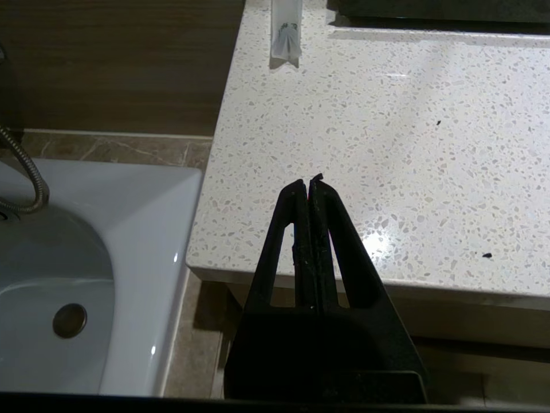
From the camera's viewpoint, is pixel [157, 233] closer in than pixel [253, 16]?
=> No.
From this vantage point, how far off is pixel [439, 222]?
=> About 0.273 m.
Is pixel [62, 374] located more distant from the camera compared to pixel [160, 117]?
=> Yes.
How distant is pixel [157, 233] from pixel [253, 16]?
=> About 0.317 m.
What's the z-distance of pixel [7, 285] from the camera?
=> About 0.916 m.
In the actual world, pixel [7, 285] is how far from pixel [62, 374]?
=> About 0.271 m.
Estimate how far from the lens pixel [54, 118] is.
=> About 0.648 m.
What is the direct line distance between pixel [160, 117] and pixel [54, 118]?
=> About 0.201 m.
